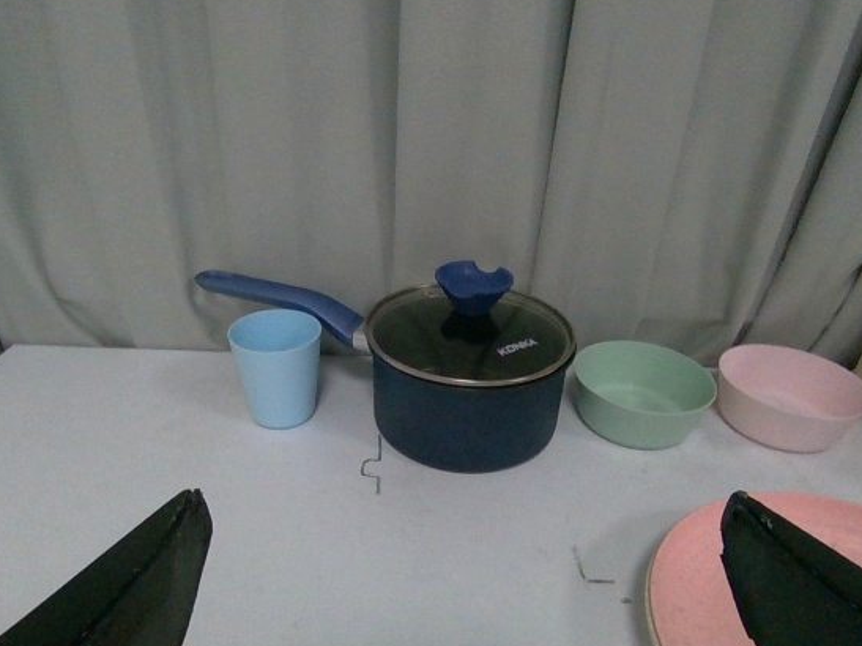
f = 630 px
Prompt: Moving sideways, through which edge could the small pink bowl at pixel (x=758, y=402) leave the frame only after the longer trip: right or left?
a) right
b) left
Response: b

Prompt: Would pulling the small pink bowl at pixel (x=758, y=402) to the left bring it closer to the centre of the photo?
a) yes
b) no
Response: a

